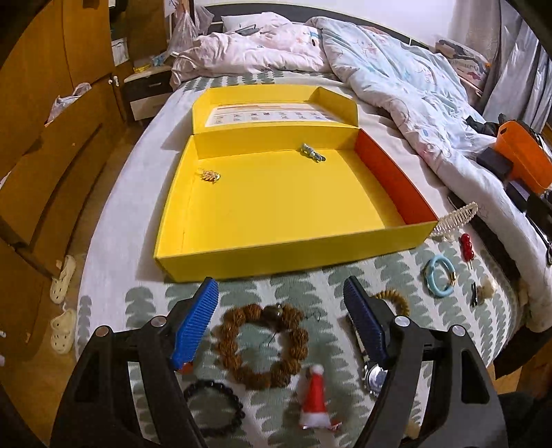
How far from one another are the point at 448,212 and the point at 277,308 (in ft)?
1.275

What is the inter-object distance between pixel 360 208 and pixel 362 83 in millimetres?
616

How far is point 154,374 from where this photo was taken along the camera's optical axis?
46 millimetres

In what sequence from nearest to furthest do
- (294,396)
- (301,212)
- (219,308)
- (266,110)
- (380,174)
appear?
(294,396) → (219,308) → (301,212) → (380,174) → (266,110)

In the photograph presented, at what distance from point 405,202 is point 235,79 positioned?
2.485 ft

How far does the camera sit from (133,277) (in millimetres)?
220

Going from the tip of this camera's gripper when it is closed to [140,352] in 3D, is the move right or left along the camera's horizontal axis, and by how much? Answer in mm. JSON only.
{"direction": "left", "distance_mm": 48}

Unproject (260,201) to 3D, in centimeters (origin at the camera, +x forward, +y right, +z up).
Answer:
(30.1, -2.4, 3.3)

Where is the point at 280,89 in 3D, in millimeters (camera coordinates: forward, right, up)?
(523, 9, 386)

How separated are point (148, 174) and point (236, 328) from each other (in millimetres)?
316

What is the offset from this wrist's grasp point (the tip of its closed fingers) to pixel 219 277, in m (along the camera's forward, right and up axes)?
(0.092, -0.062, -0.023)

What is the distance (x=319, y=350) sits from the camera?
0.634 ft

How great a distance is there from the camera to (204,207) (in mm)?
293

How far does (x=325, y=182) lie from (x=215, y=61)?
0.769 m

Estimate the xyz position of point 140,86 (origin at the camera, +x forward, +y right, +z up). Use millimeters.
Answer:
(1021, -950, 962)

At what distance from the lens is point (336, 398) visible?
15.8 centimetres

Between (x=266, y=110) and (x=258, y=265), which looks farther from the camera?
(x=266, y=110)

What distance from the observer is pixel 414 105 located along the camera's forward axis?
0.449 metres

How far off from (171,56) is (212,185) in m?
1.183

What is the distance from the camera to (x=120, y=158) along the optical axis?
1.048m

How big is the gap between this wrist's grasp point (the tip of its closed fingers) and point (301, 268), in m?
0.106

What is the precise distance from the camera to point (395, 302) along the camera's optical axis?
218mm

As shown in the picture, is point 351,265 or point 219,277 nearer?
point 219,277

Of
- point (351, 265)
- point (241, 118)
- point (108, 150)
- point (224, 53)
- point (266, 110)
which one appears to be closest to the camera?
point (351, 265)

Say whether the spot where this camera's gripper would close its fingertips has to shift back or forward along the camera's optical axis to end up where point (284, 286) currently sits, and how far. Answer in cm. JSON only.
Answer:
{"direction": "forward", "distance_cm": 10.7}

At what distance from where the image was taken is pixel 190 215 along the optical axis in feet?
0.935

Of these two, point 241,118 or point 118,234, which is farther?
point 241,118
